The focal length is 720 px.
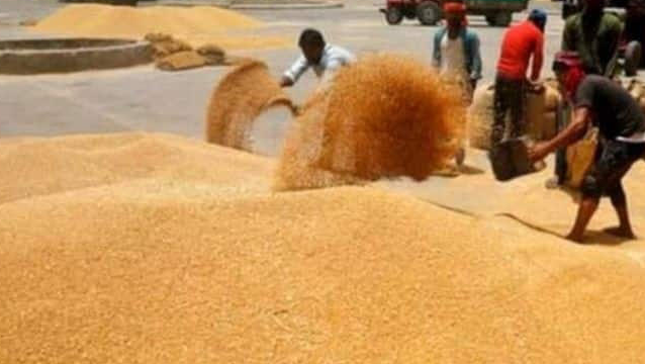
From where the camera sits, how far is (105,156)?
4680 mm

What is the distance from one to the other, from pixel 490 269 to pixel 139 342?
51.2 inches

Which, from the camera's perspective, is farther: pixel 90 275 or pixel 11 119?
pixel 11 119

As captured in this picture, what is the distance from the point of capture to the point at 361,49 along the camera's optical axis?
620 inches

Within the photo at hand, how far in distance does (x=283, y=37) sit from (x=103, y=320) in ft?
55.0

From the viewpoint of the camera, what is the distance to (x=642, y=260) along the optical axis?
3.43 metres

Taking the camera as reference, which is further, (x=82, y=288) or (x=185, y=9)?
(x=185, y=9)

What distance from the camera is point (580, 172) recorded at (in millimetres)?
5064

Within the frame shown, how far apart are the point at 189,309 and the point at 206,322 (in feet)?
0.25

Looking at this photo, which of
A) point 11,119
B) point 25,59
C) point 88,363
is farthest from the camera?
point 25,59

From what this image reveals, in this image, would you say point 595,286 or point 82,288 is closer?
point 82,288

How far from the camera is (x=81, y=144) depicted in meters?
5.01

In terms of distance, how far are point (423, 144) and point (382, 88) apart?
15.7 inches

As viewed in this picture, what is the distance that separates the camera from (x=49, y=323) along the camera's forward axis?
2239mm

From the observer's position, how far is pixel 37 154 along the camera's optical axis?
4.52m

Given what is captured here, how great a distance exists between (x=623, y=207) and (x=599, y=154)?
39cm

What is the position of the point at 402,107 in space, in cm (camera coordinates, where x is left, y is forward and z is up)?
(-41, 369, 38)

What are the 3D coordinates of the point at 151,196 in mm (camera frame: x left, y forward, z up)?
(749, 3121, -64)

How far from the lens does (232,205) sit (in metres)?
2.90

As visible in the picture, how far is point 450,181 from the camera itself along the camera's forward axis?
5440 millimetres

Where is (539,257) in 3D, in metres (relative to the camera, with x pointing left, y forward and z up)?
(-0.91, 3.06, -0.31)

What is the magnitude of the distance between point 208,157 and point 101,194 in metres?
1.62

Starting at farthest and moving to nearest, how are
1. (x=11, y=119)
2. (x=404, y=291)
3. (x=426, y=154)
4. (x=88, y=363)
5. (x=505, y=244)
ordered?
(x=11, y=119), (x=426, y=154), (x=505, y=244), (x=404, y=291), (x=88, y=363)
